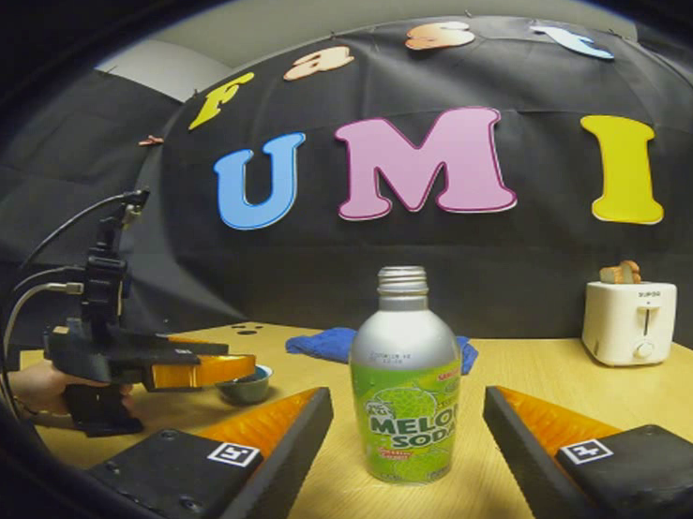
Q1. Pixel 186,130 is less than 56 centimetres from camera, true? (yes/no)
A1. no

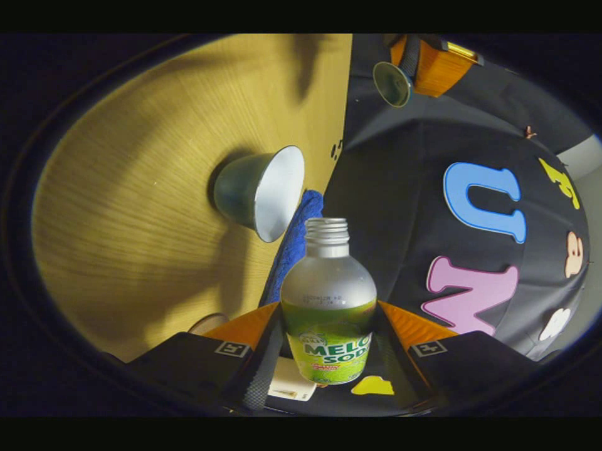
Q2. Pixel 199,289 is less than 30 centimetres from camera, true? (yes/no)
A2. yes

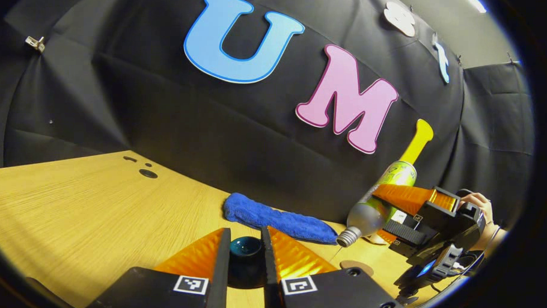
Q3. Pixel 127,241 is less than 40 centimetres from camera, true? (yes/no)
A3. yes

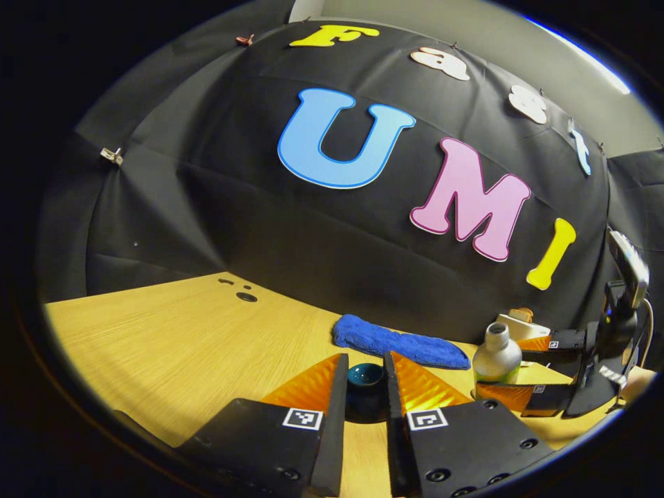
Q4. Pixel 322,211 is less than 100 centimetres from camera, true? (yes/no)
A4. yes

